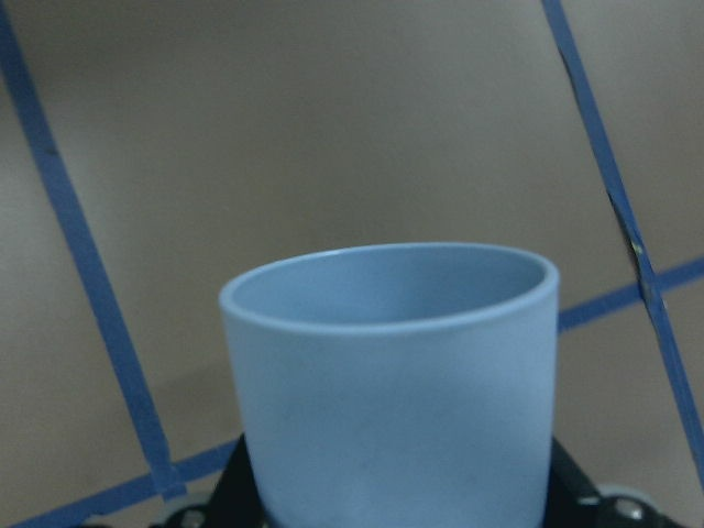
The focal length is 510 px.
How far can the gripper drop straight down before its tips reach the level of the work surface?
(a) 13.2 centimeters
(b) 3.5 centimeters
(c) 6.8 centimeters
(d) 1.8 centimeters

c

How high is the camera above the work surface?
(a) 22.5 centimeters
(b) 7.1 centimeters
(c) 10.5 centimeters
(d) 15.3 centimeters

a

